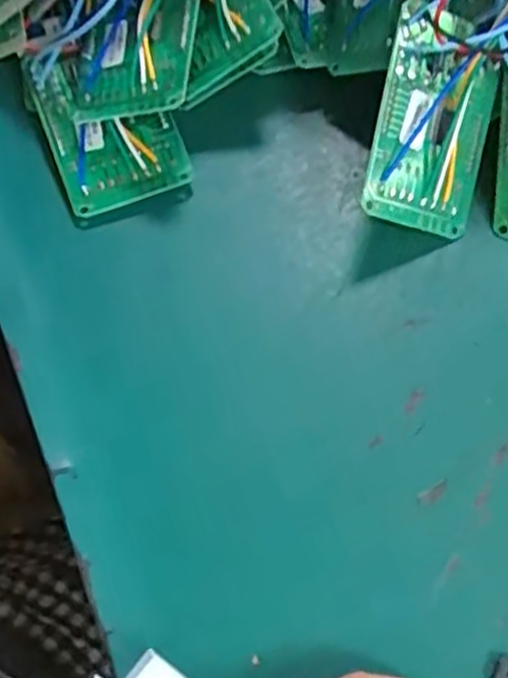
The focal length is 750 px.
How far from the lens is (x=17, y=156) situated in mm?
321

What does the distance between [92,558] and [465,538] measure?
12.5cm

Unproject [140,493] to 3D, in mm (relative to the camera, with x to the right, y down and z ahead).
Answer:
(-40, 54, 262)

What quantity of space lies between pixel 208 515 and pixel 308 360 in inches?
2.64

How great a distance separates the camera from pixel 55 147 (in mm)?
308

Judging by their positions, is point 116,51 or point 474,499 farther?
point 116,51

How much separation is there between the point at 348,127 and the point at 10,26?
0.14 metres

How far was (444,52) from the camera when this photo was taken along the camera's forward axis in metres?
0.27

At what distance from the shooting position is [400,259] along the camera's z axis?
11.48 inches

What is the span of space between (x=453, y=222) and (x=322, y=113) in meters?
0.07

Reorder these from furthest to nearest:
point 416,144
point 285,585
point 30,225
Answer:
point 30,225 → point 416,144 → point 285,585

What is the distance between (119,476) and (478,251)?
6.27 inches

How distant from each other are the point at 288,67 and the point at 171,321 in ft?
0.39

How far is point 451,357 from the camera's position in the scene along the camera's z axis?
27.2cm

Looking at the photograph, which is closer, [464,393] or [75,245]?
[464,393]

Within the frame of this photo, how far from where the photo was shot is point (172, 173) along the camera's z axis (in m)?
0.30

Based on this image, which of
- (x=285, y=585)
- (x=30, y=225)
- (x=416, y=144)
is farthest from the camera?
(x=30, y=225)

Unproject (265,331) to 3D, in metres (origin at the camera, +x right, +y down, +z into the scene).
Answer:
(0.004, -0.002, 0.282)

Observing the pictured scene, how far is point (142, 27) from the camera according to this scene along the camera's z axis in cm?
29.0

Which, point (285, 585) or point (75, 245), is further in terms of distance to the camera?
point (75, 245)

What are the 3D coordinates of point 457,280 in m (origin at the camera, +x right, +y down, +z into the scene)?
(0.078, -0.022, 0.286)

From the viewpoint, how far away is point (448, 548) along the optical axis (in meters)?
0.25

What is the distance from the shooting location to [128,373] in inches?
10.86
